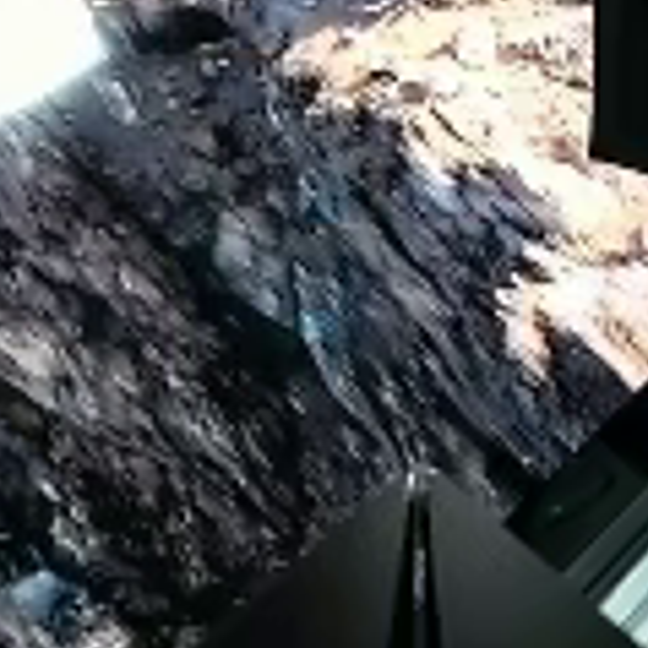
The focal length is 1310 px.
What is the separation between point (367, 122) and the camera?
0.676m

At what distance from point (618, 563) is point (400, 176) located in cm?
23.1

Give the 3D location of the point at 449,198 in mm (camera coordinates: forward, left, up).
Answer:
(682, -65, 65)

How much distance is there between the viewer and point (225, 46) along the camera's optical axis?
0.658 m

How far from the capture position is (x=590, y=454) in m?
0.685

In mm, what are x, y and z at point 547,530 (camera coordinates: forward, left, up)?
(663, -114, -106)

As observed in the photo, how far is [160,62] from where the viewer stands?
639 millimetres

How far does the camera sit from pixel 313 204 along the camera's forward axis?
0.647 m

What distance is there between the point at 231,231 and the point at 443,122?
0.471 ft

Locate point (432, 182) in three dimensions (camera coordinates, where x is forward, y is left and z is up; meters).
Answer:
(0.681, -0.057, 0.074)

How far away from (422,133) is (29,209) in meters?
0.213

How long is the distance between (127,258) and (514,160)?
227 mm

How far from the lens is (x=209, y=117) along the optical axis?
641mm

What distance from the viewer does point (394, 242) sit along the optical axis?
66.0 centimetres

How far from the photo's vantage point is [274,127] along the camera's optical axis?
0.653 metres

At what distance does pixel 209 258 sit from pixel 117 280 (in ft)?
0.152

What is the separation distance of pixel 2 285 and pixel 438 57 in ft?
0.898

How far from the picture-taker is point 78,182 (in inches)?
23.72
